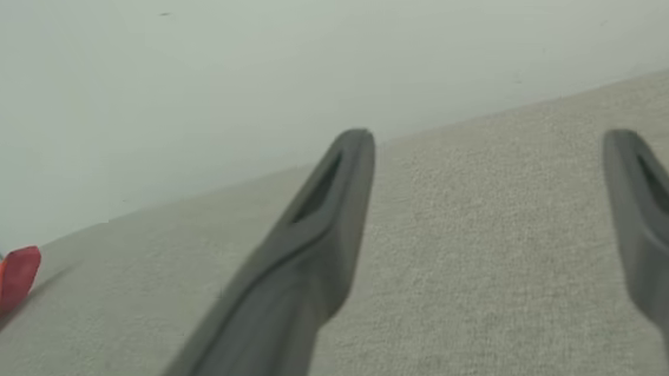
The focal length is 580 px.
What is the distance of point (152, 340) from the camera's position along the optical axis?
426 millimetres

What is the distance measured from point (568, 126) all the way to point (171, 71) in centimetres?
56.3

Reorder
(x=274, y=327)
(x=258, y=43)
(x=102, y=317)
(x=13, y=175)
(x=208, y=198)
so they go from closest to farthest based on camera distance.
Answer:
(x=274, y=327) → (x=102, y=317) → (x=208, y=198) → (x=258, y=43) → (x=13, y=175)

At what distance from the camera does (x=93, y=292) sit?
54.7 centimetres

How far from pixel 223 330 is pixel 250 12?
66.8 cm

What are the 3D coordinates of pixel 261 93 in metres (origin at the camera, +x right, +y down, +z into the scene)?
(-0.090, -0.122, 0.769)

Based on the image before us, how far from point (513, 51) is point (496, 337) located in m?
0.43

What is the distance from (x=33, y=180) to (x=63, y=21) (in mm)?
315

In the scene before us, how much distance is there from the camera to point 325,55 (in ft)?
2.30

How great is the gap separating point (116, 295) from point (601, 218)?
0.39m

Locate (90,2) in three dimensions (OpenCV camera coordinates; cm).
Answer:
(-29.6, -23.2, 77.4)

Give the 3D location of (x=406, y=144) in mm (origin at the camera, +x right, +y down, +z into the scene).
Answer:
(61, -37, 494)

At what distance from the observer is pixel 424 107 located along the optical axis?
698 mm

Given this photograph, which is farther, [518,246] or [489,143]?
[489,143]

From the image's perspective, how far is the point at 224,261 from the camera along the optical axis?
469 mm

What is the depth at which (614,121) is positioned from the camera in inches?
14.11

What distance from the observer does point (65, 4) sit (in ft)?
2.59

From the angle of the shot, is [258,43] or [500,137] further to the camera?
[258,43]

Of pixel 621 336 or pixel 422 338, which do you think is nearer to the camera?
pixel 621 336

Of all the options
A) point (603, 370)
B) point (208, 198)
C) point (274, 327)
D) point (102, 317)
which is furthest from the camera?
point (208, 198)

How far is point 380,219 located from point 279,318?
0.32m

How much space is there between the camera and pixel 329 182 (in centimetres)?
9.8

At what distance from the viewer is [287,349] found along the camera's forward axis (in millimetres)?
78
